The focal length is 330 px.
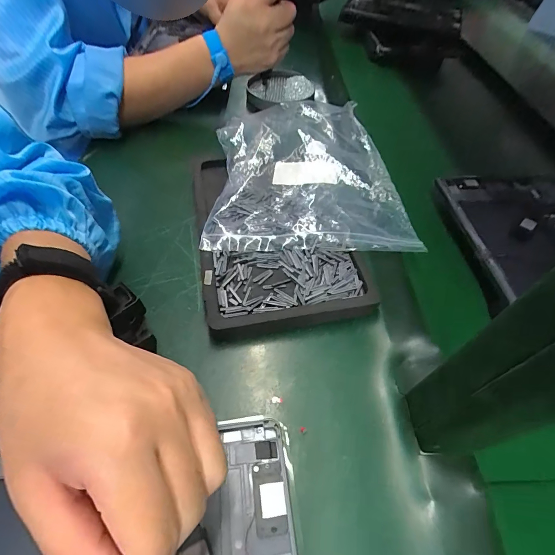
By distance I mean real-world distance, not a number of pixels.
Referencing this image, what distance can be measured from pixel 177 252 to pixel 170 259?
1.1cm

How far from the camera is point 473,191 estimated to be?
0.412 metres

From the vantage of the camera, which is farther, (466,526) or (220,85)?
(220,85)

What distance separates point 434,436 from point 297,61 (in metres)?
0.604

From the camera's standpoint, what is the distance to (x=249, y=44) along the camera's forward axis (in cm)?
42.6

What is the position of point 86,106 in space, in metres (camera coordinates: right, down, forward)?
(-0.236, -0.211, 0.411)

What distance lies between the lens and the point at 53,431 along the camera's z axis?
0.405 feet

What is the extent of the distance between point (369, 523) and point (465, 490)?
6.8 centimetres

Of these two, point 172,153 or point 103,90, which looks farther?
point 172,153

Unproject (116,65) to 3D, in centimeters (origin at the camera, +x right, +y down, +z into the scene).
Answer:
(-20.0, -26.2, 41.1)

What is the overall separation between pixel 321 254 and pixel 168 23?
0.610 m

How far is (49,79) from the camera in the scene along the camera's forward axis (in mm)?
389

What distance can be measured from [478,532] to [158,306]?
0.290m

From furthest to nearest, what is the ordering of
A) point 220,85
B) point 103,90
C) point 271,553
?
point 220,85
point 103,90
point 271,553

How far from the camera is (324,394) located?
265mm

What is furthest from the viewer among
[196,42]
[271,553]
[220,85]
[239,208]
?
[220,85]

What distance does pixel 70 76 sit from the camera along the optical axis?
392mm

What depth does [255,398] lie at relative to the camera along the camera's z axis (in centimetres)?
26.0

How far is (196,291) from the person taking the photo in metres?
0.324

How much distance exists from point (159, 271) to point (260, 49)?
0.319m

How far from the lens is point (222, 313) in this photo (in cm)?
28.7

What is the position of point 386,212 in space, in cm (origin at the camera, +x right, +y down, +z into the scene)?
(12.5, -7.5, 38.2)

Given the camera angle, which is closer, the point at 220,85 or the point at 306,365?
the point at 306,365
